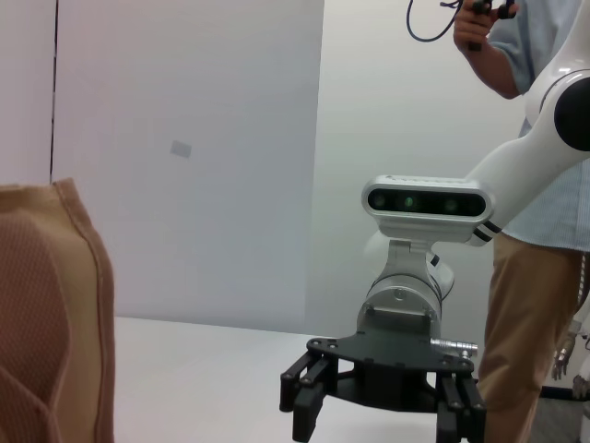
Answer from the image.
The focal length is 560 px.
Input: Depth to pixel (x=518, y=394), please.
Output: ~116.7 cm.
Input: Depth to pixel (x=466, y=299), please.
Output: ~219.5 cm.
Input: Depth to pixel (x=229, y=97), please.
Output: ~88.4 cm.
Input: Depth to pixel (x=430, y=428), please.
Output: ~57.2 cm.
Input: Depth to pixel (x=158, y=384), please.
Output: ~65.0 cm.
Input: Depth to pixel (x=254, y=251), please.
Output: ~89.7 cm.
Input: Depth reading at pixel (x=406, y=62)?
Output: ~207.0 cm.
